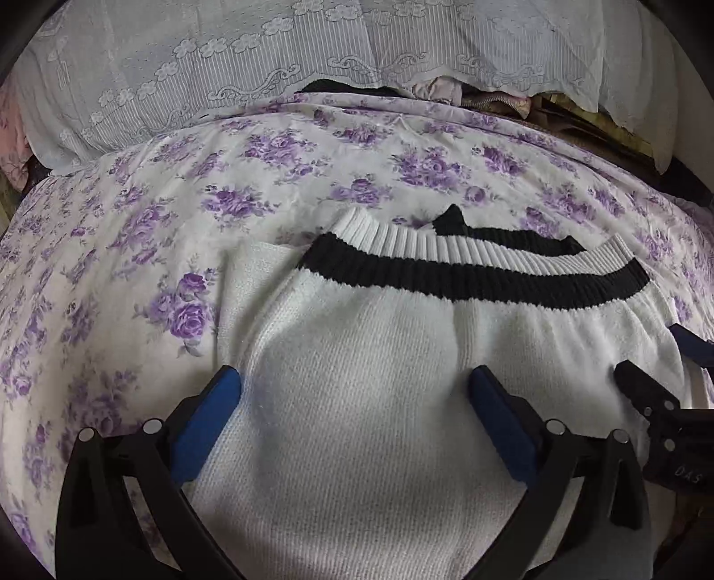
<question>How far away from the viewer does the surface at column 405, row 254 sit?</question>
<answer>144 millimetres</answer>
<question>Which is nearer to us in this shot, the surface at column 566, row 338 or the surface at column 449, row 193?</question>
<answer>The surface at column 566, row 338</answer>
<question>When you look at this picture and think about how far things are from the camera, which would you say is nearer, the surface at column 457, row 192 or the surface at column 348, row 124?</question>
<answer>The surface at column 457, row 192</answer>
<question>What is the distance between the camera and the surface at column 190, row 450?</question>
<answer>62 millimetres</answer>
